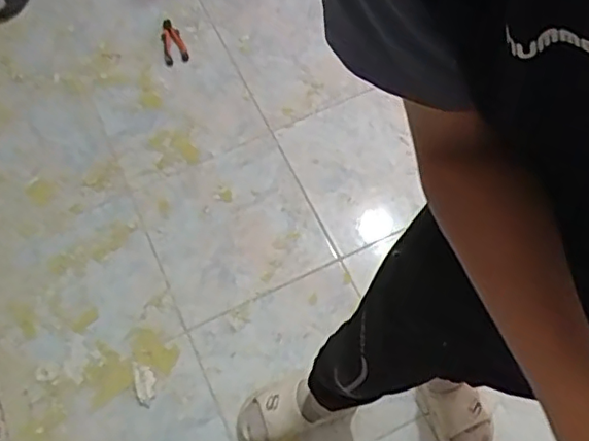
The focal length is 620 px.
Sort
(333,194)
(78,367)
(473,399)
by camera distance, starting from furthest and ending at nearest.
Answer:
(333,194), (78,367), (473,399)

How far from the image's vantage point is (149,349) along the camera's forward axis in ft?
4.544

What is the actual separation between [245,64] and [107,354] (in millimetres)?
841

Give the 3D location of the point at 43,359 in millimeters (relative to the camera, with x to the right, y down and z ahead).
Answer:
(-564, 312, 1396)

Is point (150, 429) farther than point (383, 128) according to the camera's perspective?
No

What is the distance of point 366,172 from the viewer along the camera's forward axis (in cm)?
154.2

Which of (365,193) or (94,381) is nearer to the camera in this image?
(94,381)

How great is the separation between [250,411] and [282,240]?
402 millimetres

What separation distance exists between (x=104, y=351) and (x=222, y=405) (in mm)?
293

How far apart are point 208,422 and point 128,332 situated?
0.277 m

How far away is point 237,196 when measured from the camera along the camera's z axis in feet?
5.032

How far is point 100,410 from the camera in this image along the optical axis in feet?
4.395

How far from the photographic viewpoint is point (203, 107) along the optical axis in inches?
64.53

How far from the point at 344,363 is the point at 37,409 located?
2.737 feet

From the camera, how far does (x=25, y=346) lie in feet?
4.569

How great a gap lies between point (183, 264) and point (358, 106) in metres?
0.600

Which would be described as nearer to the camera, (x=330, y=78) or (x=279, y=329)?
(x=279, y=329)

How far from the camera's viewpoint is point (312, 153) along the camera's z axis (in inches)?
61.98

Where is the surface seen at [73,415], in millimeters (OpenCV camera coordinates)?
(-475, 419, 1333)

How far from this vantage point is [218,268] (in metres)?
1.471

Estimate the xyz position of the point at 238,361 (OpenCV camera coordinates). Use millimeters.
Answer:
(-125, 313, 1381)

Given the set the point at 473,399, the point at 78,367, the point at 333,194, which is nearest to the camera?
the point at 473,399

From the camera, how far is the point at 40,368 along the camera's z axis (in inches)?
54.59
